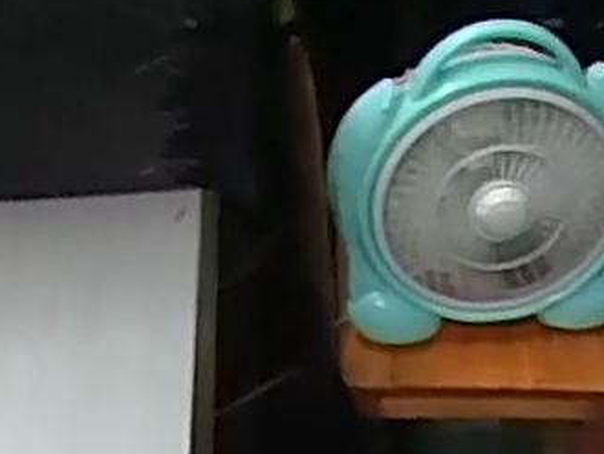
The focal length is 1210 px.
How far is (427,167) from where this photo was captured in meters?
0.893

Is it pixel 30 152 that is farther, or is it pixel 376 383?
pixel 376 383

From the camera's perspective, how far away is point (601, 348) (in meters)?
0.954

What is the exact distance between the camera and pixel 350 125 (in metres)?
0.848

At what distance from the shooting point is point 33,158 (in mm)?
610

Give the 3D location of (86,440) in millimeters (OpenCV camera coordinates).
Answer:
(-90, 89, 506)

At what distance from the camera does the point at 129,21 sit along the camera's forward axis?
55.9 centimetres

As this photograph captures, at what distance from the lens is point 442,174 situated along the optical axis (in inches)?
35.28

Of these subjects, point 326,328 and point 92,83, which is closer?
point 92,83

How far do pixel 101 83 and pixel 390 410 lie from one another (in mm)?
466

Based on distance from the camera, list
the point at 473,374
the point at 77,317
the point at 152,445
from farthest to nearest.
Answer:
the point at 473,374 > the point at 77,317 > the point at 152,445

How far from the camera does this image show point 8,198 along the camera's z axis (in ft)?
2.044

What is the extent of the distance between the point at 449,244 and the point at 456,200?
0.124 ft

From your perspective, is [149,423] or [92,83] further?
[92,83]

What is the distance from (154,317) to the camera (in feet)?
1.812

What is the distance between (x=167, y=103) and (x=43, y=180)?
0.271 feet

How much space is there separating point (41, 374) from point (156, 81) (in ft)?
0.495

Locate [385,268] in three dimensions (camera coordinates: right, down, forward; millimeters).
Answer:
(62, 31, 919)

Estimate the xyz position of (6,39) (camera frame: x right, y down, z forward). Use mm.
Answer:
(-139, -88, 560)

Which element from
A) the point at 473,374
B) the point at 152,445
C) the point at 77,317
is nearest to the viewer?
the point at 152,445

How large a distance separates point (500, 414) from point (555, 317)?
0.087 meters

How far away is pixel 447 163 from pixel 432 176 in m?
0.015

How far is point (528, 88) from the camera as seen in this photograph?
85.9cm
